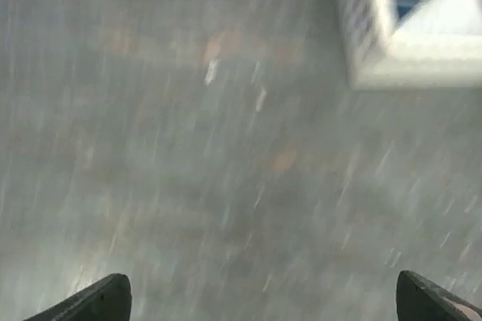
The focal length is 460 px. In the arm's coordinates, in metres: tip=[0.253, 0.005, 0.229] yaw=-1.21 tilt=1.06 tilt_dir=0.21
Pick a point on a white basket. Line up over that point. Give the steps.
White basket: pixel (444, 47)
Spot straight below the gripper: (190, 290)
Error right in the image ≈ 0.188 m
Error up in the image ≈ 0.191 m
Image right, in the arm's axes = (cos(yaw), sin(yaw)) = (cos(-1.21), sin(-1.21)) = (0.353, -0.936)
Image up, in the arm's axes = (-sin(yaw), cos(yaw)) = (0.936, 0.353)
Move = error right × image right + error up × image up = 0.188 × (0.353, -0.936) + 0.191 × (0.936, 0.353) = (0.245, -0.109) m
New position = tip + move = (0.253, 0.005) + (0.245, -0.109) = (0.498, -0.104) m
Length of the move = √(0.245² + (-0.109)²) = 0.268 m
Already lined up (within 0.02 m)? 0.268 ≥ 0.02, so no
